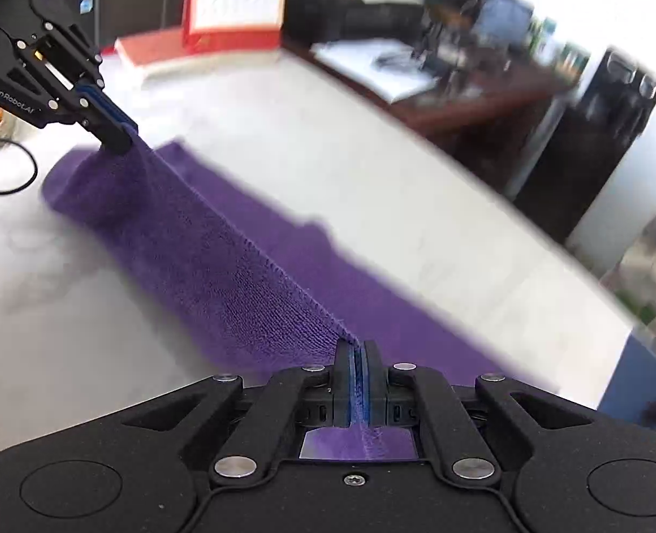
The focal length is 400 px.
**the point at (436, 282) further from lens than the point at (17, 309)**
Yep.

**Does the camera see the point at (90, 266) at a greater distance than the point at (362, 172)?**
Nope.

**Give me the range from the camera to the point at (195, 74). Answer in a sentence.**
The point at (195, 74) sits about 58.4 cm away.

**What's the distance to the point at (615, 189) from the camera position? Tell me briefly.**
146.6 cm.

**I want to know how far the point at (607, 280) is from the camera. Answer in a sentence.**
The camera is 154.9 cm from the point at (607, 280).

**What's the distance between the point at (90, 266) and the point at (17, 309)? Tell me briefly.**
Around 8.1 cm, point to point.

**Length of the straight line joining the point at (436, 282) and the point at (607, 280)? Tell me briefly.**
Somewhere around 165.2 cm.

